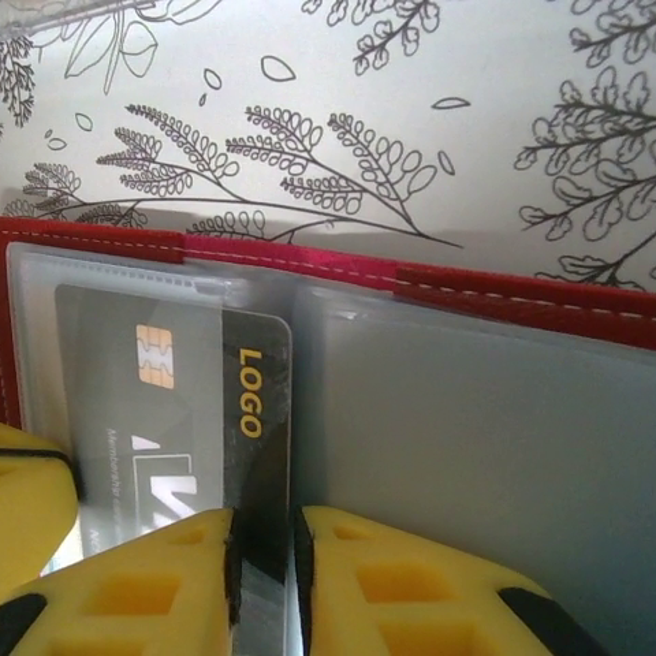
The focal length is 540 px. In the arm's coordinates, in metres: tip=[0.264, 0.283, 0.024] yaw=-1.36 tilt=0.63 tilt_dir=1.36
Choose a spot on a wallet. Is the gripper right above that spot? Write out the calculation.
Wallet: at (502, 417)
Going straight down, the gripper lands at: (269, 531)
Gap right in the image ≈ 0.037 m
Gap up in the image ≈ 0.028 m
Image right, in the arm's axes = (cos(yaw), sin(yaw)) = (cos(-1.36), sin(-1.36)) = (0.209, -0.978)
Image up, in the arm's axes = (-sin(yaw), cos(yaw)) = (0.978, 0.209)
Move = gap right × image right + gap up × image up = 0.037 × (0.209, -0.978) + 0.028 × (0.978, 0.209) = (0.035, -0.030) m
Goal = tip + move = (0.264, 0.283) + (0.035, -0.030) = (0.299, 0.253) m
Distance to move = √(0.035² + (-0.030)²) = 0.046 m
Lined up (within 0.02 m)? 0.046 ≥ 0.02, so no
